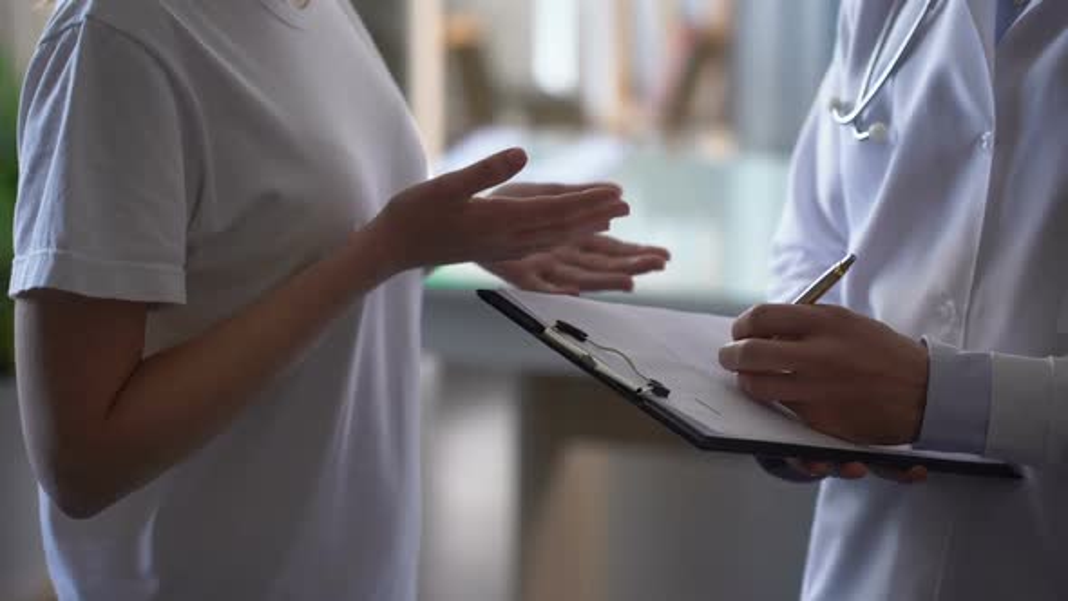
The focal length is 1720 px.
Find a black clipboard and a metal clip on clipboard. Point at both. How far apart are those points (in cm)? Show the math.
Black clipboard: pixel (734, 442), depth: about 101.9 cm
Metal clip on clipboard: pixel (598, 364), depth: about 108.6 cm
Gap across the image: about 8.9 cm
Depth gap = 108.6 - 101.9 = 6.7 cm
Straight-line distance = sqrt(gap across the image^2 + depth gap^2) = sqrt(8.9^2 + 6.7^2) = 11.1 cm
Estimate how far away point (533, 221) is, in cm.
113.0
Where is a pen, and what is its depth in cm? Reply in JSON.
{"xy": [826, 281], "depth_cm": 116.4}
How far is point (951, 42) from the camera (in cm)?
119.5
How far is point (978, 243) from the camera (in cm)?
114.9
